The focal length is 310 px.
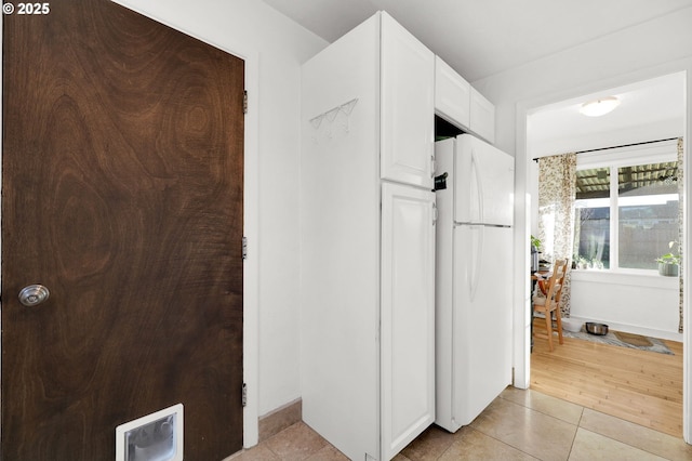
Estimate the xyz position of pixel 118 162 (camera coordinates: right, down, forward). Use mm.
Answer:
(-973, -289, 1312)

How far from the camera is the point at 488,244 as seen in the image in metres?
2.07

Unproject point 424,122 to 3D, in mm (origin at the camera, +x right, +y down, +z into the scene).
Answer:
(449, -617, 1758)

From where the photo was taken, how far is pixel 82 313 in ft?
4.04

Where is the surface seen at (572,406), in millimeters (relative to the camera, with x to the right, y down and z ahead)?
(1632, 1266, 2209)

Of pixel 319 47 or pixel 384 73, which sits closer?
pixel 384 73

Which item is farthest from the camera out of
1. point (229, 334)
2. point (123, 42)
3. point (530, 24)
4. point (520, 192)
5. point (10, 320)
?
point (520, 192)

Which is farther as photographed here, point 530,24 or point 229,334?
point 530,24

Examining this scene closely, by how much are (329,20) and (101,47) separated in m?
1.29

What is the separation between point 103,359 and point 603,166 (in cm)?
564

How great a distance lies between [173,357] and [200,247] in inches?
21.1

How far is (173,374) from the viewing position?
1.46 m

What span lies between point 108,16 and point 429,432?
106 inches

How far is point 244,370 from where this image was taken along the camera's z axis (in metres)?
1.70

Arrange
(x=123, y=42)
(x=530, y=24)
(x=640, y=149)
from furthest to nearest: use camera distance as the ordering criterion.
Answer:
(x=640, y=149) > (x=530, y=24) > (x=123, y=42)

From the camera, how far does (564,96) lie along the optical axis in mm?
2338

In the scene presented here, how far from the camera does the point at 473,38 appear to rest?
2195 millimetres

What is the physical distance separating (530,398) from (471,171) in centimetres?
180

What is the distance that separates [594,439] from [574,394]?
617mm

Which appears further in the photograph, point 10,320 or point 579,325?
point 579,325

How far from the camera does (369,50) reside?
1.52 m

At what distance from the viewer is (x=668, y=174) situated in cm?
383

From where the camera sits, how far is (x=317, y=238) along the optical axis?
1.86m
